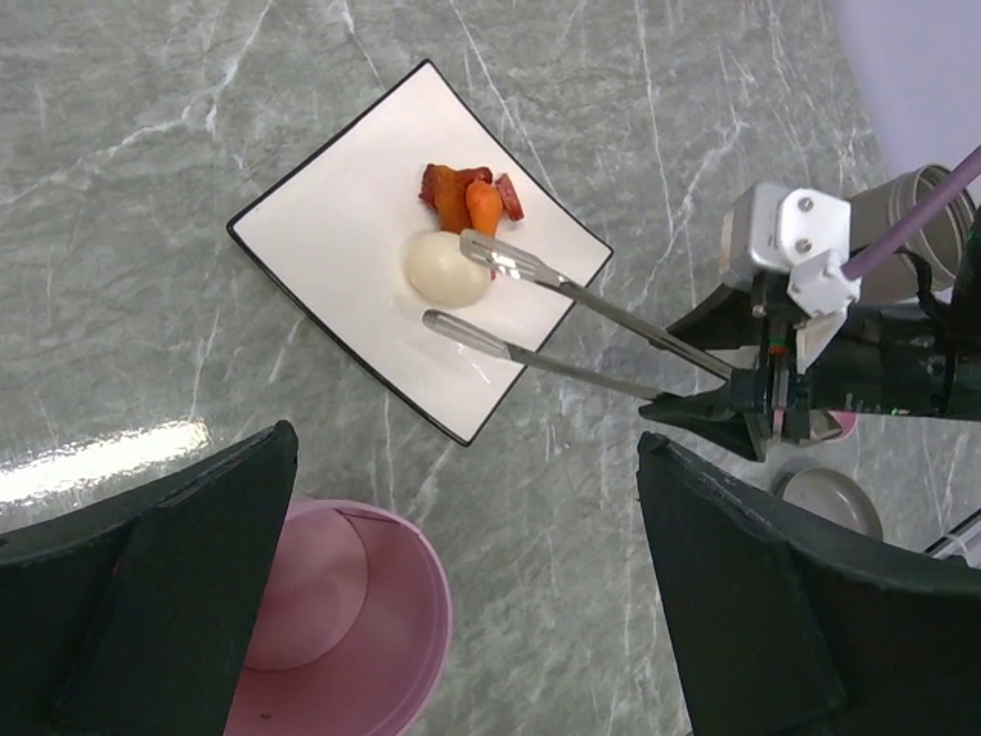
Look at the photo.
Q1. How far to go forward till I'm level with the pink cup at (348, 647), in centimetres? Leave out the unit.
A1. 1.7

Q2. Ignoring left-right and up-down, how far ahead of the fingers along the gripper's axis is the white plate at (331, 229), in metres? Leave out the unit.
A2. 0.258

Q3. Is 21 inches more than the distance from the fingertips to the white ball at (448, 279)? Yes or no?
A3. Yes

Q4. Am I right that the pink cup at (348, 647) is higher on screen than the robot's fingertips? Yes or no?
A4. No

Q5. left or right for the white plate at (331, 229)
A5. left

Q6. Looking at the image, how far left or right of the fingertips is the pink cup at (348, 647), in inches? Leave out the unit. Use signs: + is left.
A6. 3.1

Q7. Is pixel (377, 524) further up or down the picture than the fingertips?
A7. Down

